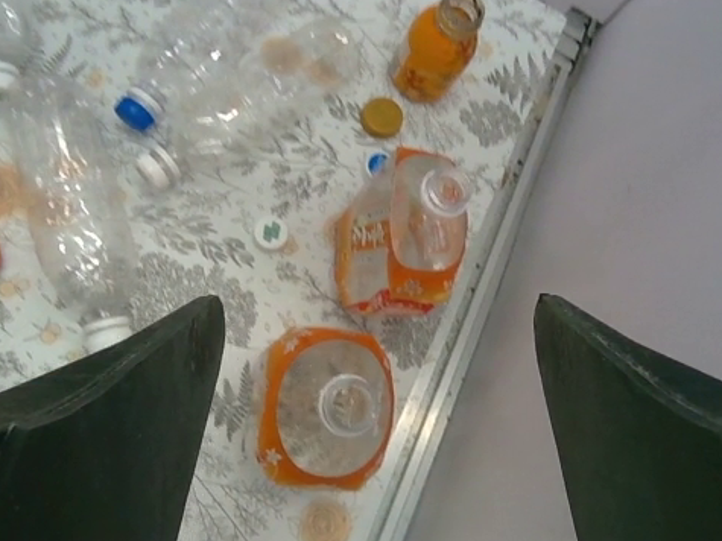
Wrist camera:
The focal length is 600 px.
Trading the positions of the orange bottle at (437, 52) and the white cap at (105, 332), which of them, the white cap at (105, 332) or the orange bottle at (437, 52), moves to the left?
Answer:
the orange bottle
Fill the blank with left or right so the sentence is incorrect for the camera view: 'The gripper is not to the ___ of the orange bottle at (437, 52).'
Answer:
left
